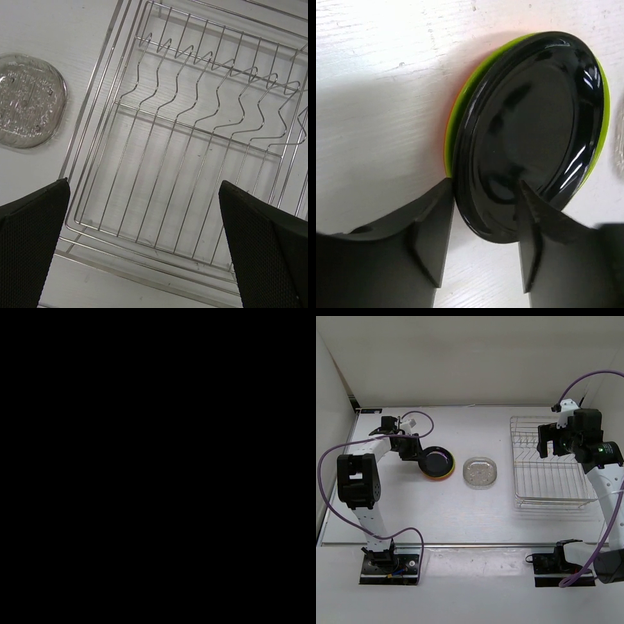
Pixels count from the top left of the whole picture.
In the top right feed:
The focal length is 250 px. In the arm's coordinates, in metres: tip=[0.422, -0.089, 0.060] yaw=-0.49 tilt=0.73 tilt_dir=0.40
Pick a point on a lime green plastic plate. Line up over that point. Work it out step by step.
Lime green plastic plate: at (604, 96)
Where the gripper would land: (474, 177)
Gap right in the image ≈ 0.121 m
Gap up in the image ≈ 0.043 m
Image right, in the arm's axes = (cos(yaw), sin(yaw)) = (cos(-0.49), sin(-0.49)) = (0.882, -0.471)
Image up, in the arm's axes = (-sin(yaw), cos(yaw)) = (0.471, 0.882)
Move = gap right × image right + gap up × image up = 0.121 × (0.882, -0.471) + 0.043 × (0.471, 0.882) = (0.127, -0.019) m
Goal = tip + move = (0.422, -0.089) + (0.127, -0.019) = (0.549, -0.108) m
Distance to move = √(0.127² + (-0.019)²) = 0.128 m
Lined up to begin with (within 0.02 m)? 0.128 ≥ 0.02, so no
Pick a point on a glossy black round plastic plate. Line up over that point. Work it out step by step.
Glossy black round plastic plate: at (533, 122)
Where the gripper would land: (474, 177)
Gap right in the image ≈ 0.056 m
Gap up in the image ≈ 0.027 m
Image right, in the arm's axes = (cos(yaw), sin(yaw)) = (cos(-0.49), sin(-0.49)) = (0.882, -0.471)
Image up, in the arm's axes = (-sin(yaw), cos(yaw)) = (0.471, 0.882)
Move = gap right × image right + gap up × image up = 0.056 × (0.882, -0.471) + 0.027 × (0.471, 0.882) = (0.062, -0.003) m
Goal = tip + move = (0.422, -0.089) + (0.062, -0.003) = (0.484, -0.092) m
Distance to move = √(0.062² + (-0.003)²) = 0.062 m
Lined up to begin with (within 0.02 m)? 0.062 ≥ 0.02, so no
